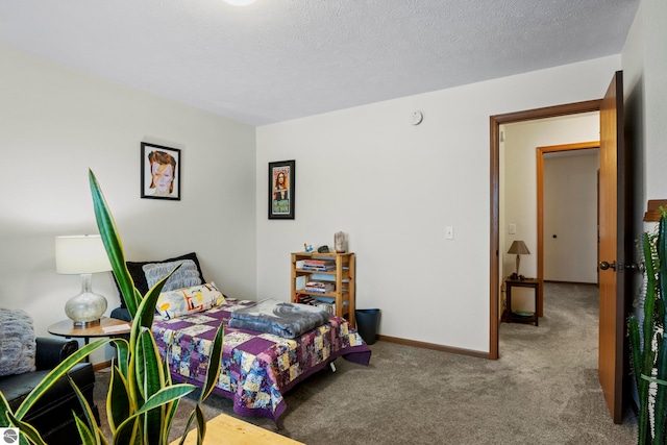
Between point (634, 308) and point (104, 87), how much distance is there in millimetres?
4085

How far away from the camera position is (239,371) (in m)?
2.10

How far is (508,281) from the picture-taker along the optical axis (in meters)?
4.22

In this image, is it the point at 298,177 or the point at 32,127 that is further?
the point at 298,177

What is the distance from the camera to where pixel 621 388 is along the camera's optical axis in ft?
6.61

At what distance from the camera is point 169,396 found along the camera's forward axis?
642 millimetres

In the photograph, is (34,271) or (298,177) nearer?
(34,271)

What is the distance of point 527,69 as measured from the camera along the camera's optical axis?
2900 millimetres

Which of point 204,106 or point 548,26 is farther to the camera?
point 204,106

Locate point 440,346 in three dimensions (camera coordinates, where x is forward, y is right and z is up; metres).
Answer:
(3.31, 0.95, -1.10)

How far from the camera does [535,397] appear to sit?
94.6 inches

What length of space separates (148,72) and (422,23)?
2076mm

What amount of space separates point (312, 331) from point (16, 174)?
224 cm

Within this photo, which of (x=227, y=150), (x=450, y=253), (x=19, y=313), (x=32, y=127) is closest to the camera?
(x=19, y=313)

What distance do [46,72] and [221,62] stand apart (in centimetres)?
123

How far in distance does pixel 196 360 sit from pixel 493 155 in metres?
2.71

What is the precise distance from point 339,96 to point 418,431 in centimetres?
276

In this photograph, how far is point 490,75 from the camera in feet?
9.89

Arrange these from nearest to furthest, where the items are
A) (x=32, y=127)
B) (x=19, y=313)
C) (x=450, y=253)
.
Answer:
(x=19, y=313), (x=32, y=127), (x=450, y=253)

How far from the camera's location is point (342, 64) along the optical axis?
2.77 m

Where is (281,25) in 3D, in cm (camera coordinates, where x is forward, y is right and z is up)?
(223, -31, 118)

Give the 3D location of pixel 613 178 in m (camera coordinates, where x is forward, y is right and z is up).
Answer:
(2.14, 1.61, 0.25)

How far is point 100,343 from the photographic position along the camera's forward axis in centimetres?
75
